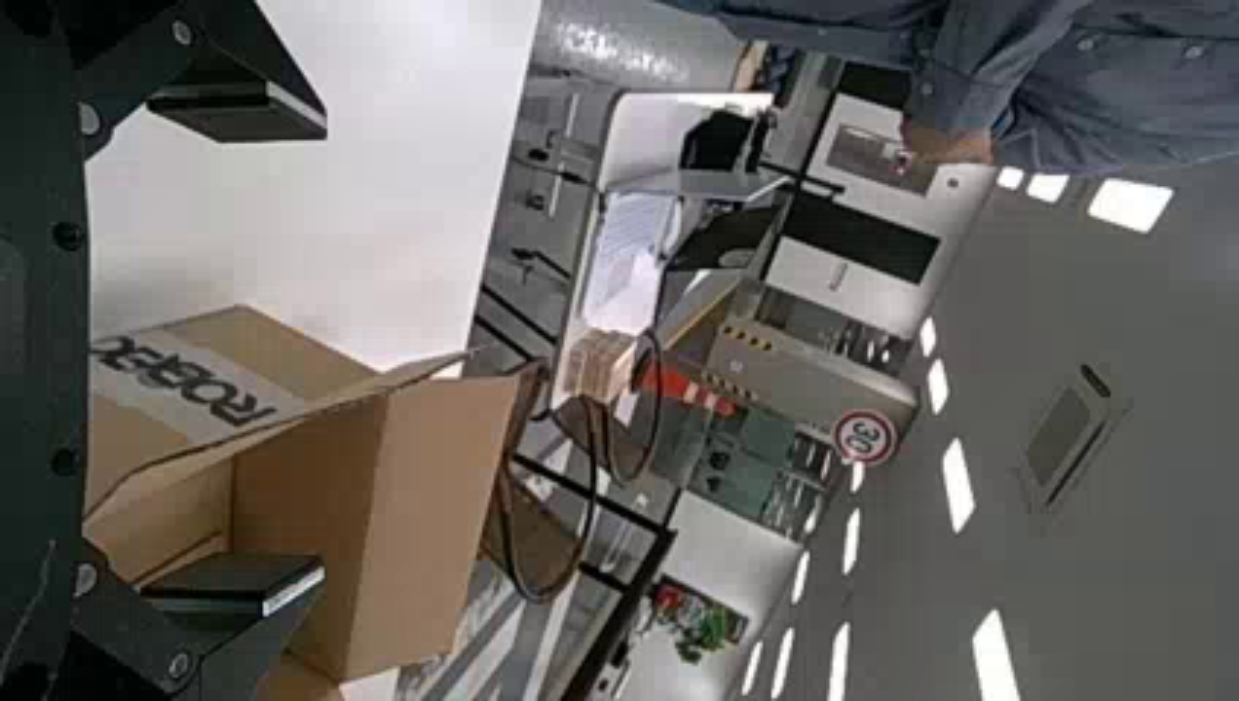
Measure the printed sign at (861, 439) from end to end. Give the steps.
Actual span ≈ 43.9 cm
Endpoints: (834, 439), (895, 439)
Apparent span = 895 - 834 = 61 px
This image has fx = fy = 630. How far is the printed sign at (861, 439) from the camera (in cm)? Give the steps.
Depth = focal length × actual span / apparent span = 630 × 43.9 / 61 = 453.4 cm
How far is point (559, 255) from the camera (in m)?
2.72
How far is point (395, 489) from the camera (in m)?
0.34
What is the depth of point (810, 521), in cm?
1010.5
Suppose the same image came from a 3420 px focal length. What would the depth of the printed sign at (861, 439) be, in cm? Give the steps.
Depth = focal length × actual span / apparent span = 3420 × 43.9 / 61 = 2461.3 cm
